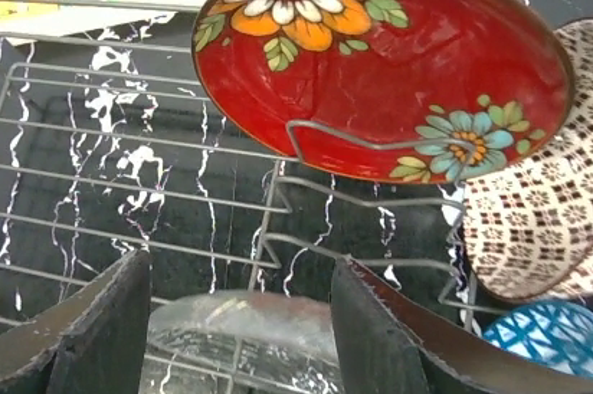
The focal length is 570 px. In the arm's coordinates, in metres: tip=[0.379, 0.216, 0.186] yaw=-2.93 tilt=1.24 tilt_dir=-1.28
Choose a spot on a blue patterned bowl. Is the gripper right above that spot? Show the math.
Blue patterned bowl: pixel (557, 334)
Spot straight below the gripper: (261, 293)
Gap right in the image ≈ 0.106 m
Gap up in the image ≈ -0.008 m
Image right, in the arm's axes = (cos(yaw), sin(yaw)) = (cos(-2.93), sin(-2.93)) = (-0.978, -0.210)
Image up, in the arm's axes = (-sin(yaw), cos(yaw)) = (0.210, -0.978)
Move = gap right * image right + gap up * image up = 0.106 * (-0.978, -0.210) + (-0.008) * (0.210, -0.978) = (-0.105, -0.014) m
Target = tip + move = (0.379, 0.216) + (-0.105, -0.014) = (0.274, 0.202) m
Distance to move = sqrt((-0.105)^2 + (-0.014)^2) = 0.106 m
Lined up (within 0.02 m)? 0.106 >= 0.02, so no
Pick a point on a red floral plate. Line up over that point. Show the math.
Red floral plate: pixel (382, 49)
Spot straight below the gripper: (261, 293)
Gap right in the image ≈ 0.047 m
Gap up in the image ≈ 0.103 m
Image right, in the arm's axes = (cos(yaw), sin(yaw)) = (cos(-2.93), sin(-2.93)) = (-0.978, -0.210)
Image up, in the arm's axes = (-sin(yaw), cos(yaw)) = (0.210, -0.978)
Move = gap right * image right + gap up * image up = 0.047 * (-0.978, -0.210) + 0.103 * (0.210, -0.978) = (-0.024, -0.111) m
Target = tip + move = (0.379, 0.216) + (-0.024, -0.111) = (0.355, 0.105) m
Distance to move = sqrt((-0.024)^2 + (-0.111)^2) = 0.114 m
Lined up before moving (within 0.02 m)? 0.114 >= 0.02, so no
